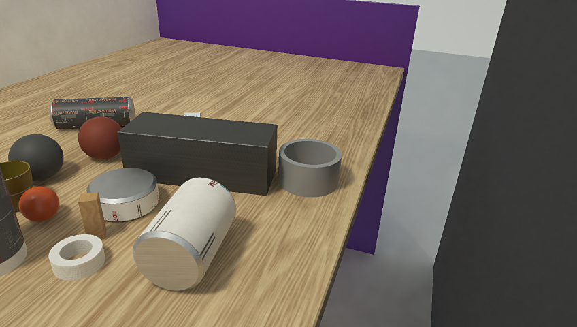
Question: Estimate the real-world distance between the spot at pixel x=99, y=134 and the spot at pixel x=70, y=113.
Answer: around 14.9 cm

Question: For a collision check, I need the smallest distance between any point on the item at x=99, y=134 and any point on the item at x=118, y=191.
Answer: around 7.5 cm

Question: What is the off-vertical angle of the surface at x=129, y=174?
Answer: around 90°

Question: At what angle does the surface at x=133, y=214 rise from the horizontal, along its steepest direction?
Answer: around 90°

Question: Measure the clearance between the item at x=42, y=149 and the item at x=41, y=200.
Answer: around 5.3 cm

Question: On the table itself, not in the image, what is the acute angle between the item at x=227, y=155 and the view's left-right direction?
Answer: around 8°

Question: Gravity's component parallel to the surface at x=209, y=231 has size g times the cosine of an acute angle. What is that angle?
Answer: around 31°

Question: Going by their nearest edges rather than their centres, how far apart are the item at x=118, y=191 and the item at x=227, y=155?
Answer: around 1.6 cm

